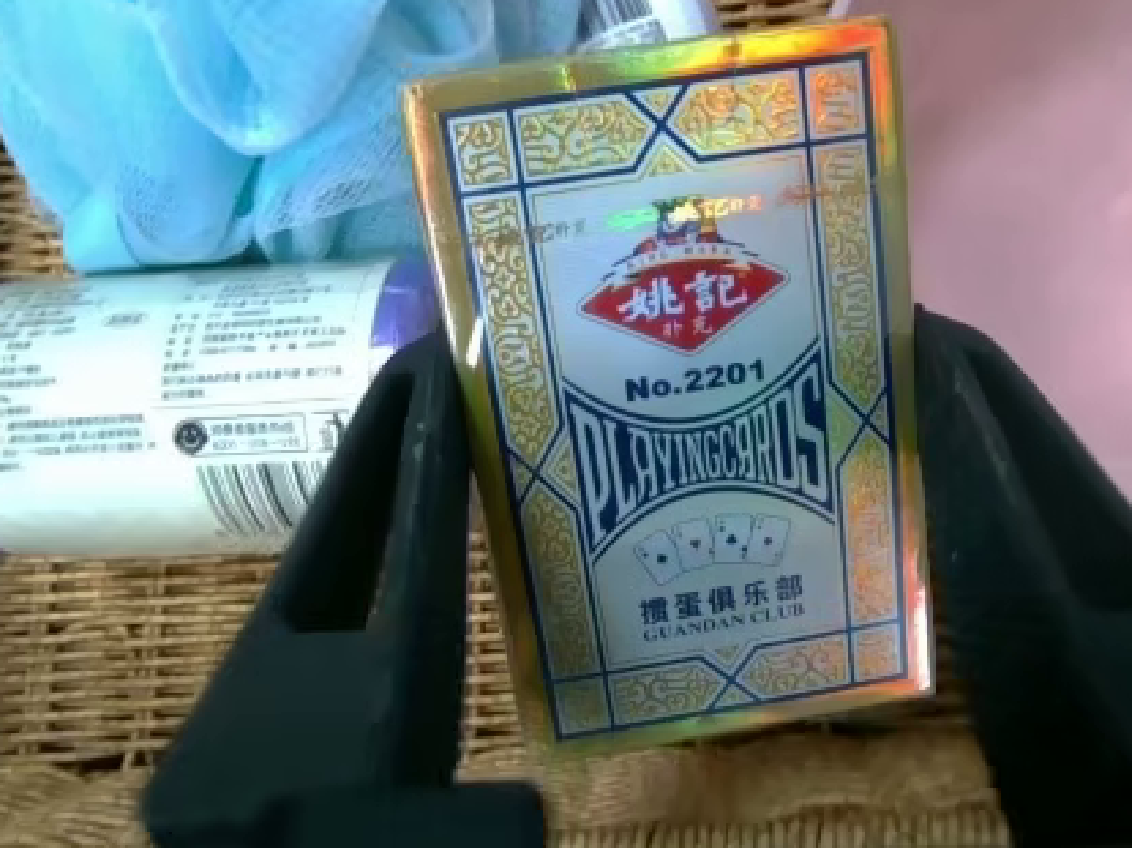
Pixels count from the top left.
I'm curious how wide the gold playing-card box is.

0.055 metres

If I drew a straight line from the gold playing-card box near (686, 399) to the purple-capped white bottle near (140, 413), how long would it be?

0.127 metres

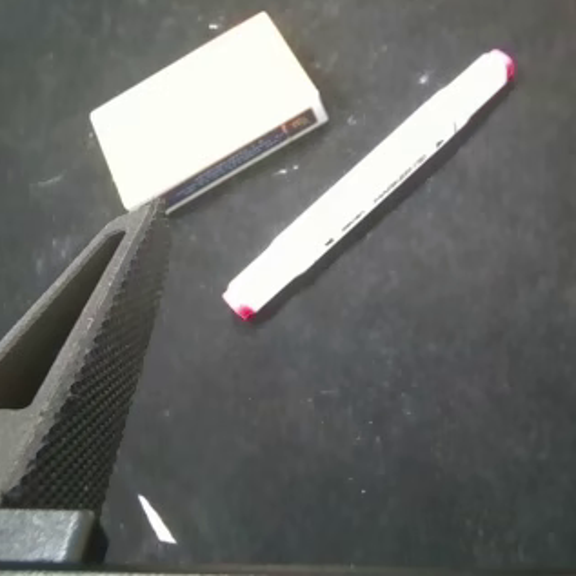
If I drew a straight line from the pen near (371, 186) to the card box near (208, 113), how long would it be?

0.083 metres

